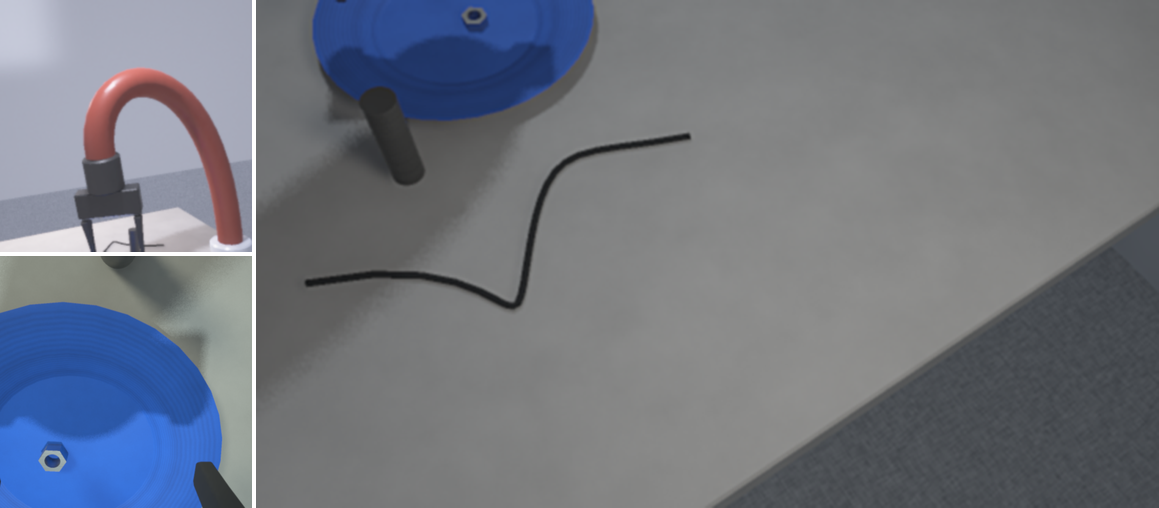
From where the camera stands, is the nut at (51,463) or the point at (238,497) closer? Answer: the nut at (51,463)
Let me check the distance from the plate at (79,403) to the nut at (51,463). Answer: about 4.8 cm
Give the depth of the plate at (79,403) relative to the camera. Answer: about 13.9 cm
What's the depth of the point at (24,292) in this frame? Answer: about 12.1 cm
